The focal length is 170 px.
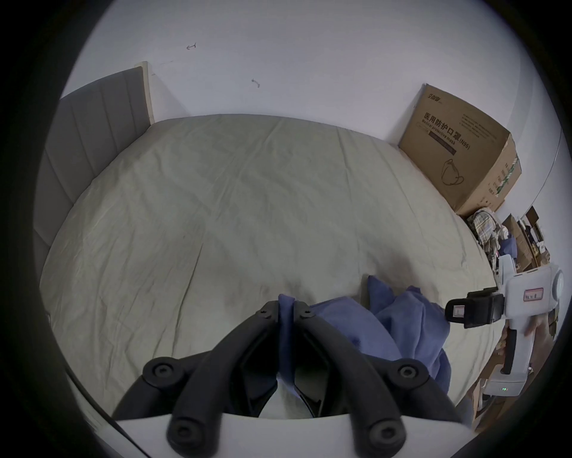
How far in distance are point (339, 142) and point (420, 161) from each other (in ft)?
1.83

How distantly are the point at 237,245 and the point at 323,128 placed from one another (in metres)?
0.72

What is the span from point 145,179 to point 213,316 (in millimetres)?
389

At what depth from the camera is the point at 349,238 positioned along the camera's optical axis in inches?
12.20

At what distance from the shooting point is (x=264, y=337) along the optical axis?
6.9 cm

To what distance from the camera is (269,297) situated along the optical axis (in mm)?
222

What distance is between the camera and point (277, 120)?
0.68m

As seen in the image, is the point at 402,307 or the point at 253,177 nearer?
the point at 402,307

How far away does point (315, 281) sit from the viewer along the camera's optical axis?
0.25 metres

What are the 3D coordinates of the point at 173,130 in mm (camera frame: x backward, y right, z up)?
(-535, -484, 424)

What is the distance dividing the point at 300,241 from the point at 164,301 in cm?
23.7

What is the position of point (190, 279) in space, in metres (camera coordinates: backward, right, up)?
(-0.214, -0.139, -0.073)

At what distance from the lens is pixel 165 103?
1.900ft

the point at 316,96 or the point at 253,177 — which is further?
the point at 316,96

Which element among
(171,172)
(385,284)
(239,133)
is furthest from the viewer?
(239,133)

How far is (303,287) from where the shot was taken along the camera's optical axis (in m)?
0.24

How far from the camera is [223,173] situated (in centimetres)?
37.0

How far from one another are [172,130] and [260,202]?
607 mm

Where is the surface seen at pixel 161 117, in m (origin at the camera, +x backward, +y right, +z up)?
(-0.634, -0.700, 0.627)

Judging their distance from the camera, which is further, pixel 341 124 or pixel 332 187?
pixel 341 124

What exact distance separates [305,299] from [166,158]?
52.3 centimetres

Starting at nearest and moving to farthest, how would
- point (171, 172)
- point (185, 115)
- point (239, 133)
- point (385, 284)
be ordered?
point (385, 284), point (171, 172), point (239, 133), point (185, 115)

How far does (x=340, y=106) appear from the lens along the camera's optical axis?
2.362ft
